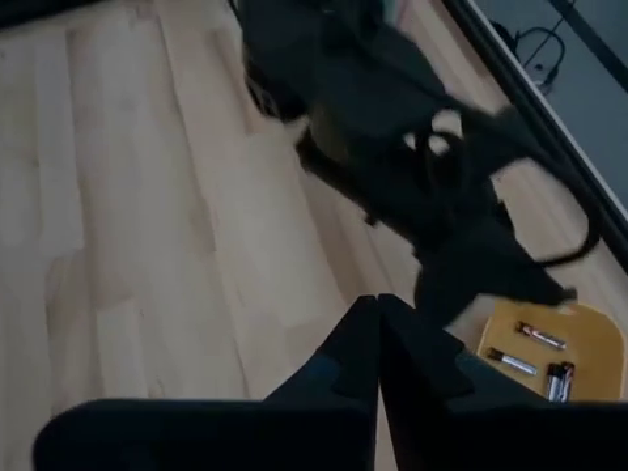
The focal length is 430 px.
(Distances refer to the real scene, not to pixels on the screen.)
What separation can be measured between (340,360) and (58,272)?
0.488 meters

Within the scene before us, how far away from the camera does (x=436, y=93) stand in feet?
0.697

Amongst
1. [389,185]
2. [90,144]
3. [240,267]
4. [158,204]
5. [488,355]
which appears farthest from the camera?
[90,144]

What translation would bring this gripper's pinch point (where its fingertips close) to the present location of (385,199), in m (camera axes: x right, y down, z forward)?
(0.032, -0.042, 0.167)

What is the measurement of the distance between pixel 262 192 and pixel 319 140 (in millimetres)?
250

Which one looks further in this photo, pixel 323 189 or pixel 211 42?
pixel 211 42

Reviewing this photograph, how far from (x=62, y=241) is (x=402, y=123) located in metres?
0.430

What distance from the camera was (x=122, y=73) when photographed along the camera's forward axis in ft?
1.930

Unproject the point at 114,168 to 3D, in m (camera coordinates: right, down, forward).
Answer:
(-0.240, -0.081, 0.521)

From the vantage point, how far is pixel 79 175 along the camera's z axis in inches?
20.53

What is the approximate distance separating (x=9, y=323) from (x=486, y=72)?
616 mm

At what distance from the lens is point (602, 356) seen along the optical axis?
338mm

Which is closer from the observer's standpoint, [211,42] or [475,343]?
[475,343]

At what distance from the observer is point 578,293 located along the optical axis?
0.404m

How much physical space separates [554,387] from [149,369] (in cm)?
37.2

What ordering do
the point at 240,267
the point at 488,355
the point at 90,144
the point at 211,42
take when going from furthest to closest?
1. the point at 211,42
2. the point at 90,144
3. the point at 240,267
4. the point at 488,355

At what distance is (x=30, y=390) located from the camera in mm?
417

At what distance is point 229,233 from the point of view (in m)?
0.468

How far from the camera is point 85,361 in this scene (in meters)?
0.423

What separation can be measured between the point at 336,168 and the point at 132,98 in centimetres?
40.6

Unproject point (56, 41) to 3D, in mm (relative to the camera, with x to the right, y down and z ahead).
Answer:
(-372, -282, 628)

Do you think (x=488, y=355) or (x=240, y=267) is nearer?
(x=488, y=355)

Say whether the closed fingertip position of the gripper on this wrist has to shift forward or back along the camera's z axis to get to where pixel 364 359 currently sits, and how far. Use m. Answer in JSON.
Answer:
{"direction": "back", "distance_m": 0.039}

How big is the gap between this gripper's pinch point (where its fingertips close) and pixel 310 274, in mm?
333

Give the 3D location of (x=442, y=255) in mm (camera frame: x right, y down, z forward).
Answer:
(67, 10, 217)

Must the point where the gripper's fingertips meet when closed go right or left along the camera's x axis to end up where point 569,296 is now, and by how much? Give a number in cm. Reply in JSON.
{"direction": "right", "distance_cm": 16.2}

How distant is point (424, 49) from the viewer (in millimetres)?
557
